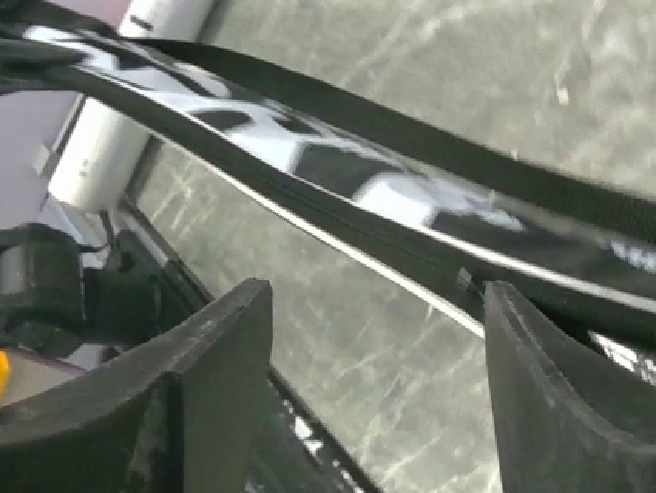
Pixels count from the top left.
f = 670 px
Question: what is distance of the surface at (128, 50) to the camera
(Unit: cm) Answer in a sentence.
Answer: The surface at (128, 50) appears at a camera distance of 32.5 cm.

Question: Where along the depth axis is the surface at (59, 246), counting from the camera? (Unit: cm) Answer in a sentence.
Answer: The surface at (59, 246) lies at roughly 52.8 cm from the camera.

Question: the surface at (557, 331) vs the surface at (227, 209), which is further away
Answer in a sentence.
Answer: Of the surface at (557, 331) and the surface at (227, 209), the more distant from the viewpoint is the surface at (227, 209).

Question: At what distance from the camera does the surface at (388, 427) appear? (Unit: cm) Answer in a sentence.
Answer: The camera depth at the surface at (388, 427) is 41.3 cm.

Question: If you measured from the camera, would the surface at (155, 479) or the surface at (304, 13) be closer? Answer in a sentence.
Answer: The nearer to the camera, of the surface at (155, 479) and the surface at (304, 13), is the surface at (155, 479).

